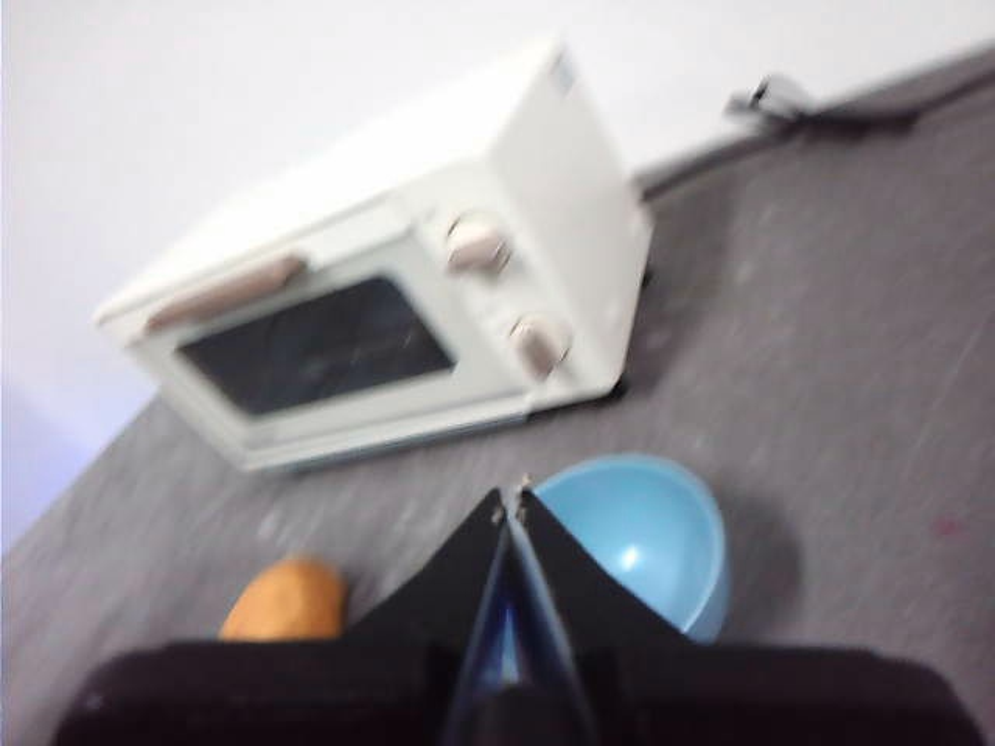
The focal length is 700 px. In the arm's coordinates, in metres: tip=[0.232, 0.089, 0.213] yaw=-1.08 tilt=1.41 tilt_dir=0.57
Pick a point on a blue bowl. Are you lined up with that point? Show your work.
Blue bowl: at (644, 516)
Where the gripper would land, going straight down: below the image
Error right in the image: about -0.004 m
Error up in the image: about 0.163 m
Image right, in the arm's axes = (cos(yaw), sin(yaw)) = (cos(-1.08), sin(-1.08)) = (0.471, -0.882)
Image up, in the arm's axes = (-sin(yaw), cos(yaw)) = (0.882, 0.471)
Move = error right * image right + error up * image up = -0.004 * (0.471, -0.882) + 0.163 * (0.882, 0.471) = (0.142, 0.080) m
Goal = tip + move = (0.232, 0.089) + (0.142, 0.080) = (0.374, 0.169) m
Length of the move = sqrt(0.142^2 + 0.080^2) = 0.163 m
Lined up (within 0.02 m)? 0.163 >= 0.02, so no
